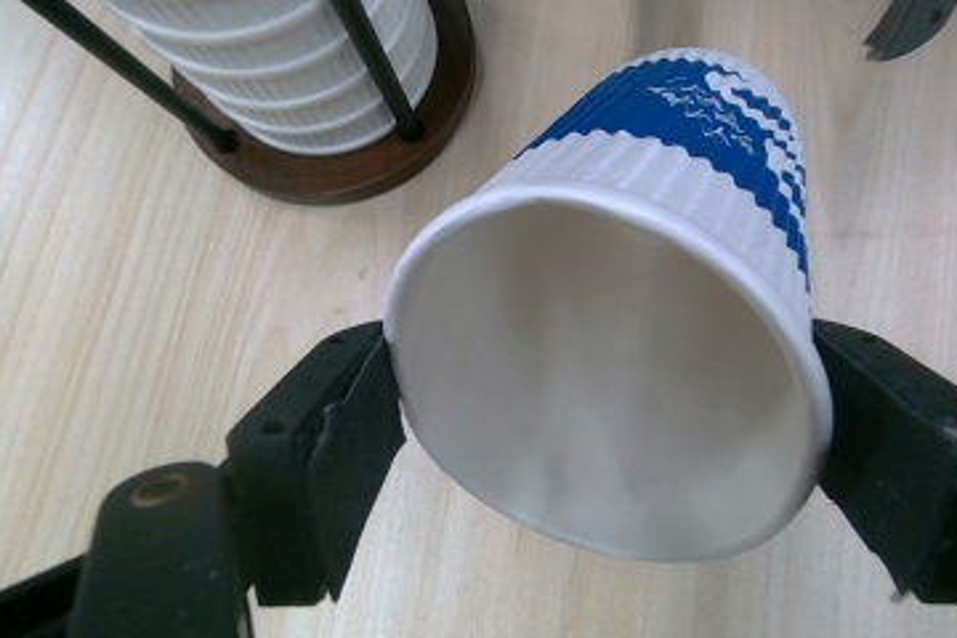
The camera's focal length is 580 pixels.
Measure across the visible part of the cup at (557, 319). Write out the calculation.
Physical span ≈ 5.9 cm
Edges: (389, 338), (809, 291)
Apparent span = √((809 - 389)² + (338 - 291)²) = 423 px
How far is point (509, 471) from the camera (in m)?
0.10
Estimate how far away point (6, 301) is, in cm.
19.9
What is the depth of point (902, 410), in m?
0.07
